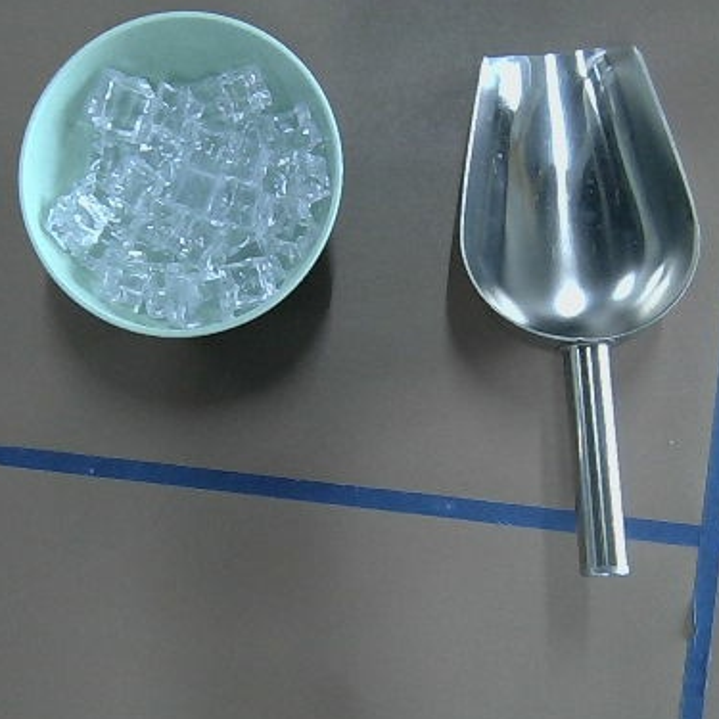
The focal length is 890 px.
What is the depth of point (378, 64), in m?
0.416
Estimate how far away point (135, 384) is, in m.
0.421
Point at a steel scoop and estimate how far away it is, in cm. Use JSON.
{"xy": [579, 232], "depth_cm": 38.4}
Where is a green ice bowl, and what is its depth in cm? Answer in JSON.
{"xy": [162, 46], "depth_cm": 37.7}
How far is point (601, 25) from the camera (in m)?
0.409
